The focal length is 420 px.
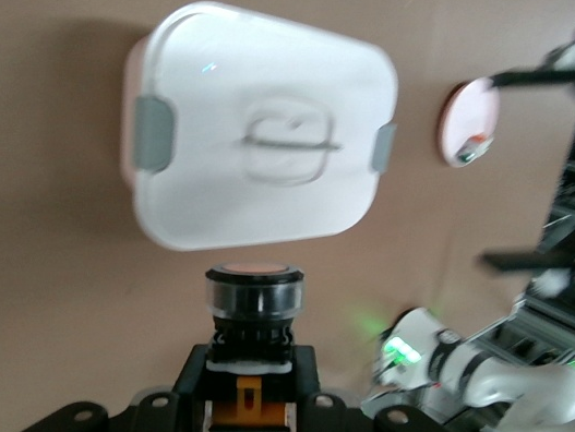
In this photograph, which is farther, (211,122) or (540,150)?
(540,150)

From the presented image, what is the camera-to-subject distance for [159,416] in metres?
0.109

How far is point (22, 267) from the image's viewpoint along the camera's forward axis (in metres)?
0.489

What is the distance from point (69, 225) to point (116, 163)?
94mm

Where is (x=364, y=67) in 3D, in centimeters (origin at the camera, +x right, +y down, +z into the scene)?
(9.1, -17.6, 50.2)

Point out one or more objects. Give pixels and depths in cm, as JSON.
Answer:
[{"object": "box", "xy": [254, 88], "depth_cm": 42.3}, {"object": "switch", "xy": [254, 290], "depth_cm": 13.5}]

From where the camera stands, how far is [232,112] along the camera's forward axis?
1.368 ft

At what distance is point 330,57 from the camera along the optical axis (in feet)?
1.535

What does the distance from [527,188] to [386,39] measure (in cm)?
76.9

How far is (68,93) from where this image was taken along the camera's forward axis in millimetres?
462

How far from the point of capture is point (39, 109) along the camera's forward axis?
0.450 m

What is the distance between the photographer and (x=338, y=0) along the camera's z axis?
0.631 meters

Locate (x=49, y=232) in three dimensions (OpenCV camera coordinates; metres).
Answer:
(-0.284, 0.020, 0.496)

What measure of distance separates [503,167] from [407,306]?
1.446ft

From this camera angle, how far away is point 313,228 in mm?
540

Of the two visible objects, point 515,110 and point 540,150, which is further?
point 540,150

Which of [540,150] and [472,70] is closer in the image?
[472,70]
